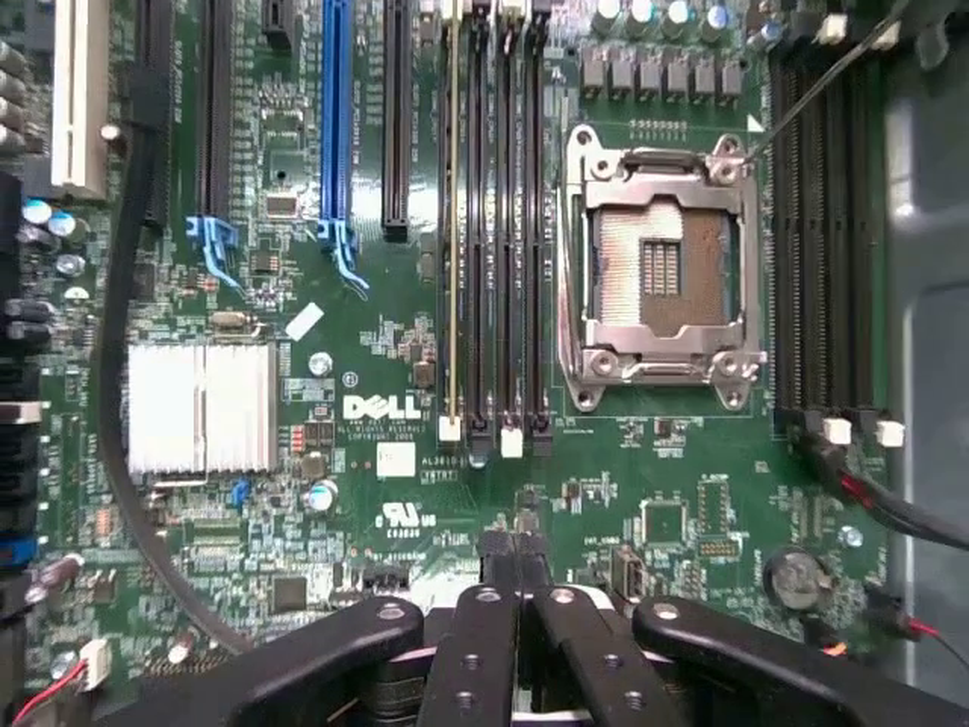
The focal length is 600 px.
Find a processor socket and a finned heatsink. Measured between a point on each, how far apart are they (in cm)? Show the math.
Processor socket: pixel (657, 235), depth ≈ 21.7 cm
Finned heatsink: pixel (200, 400), depth ≈ 19.5 cm
Gap in the image plane ≈ 16.7 cm
Depth gap = 21.7 - 19.5 = 2.2 cm
Straight-line distance = sqrt(gap in the image plane^2 + depth gap^2) = sqrt(16.7^2 + 2.2^2) = 16.8 cm
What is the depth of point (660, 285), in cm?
21.9
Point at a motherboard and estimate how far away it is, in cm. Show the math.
Location: (462, 288)
Edges: (38, 344), (881, 333)
Size in pixels = sqrt((881 - 38)^2 + (344 - 333)^2) = 843 px
True size ≈ 30.5 cm
Distance = focal length * true size / size in pixels = 600 * 30.5 / 843 = 21.7 cm
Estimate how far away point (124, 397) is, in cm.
19.9
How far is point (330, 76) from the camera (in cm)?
20.2
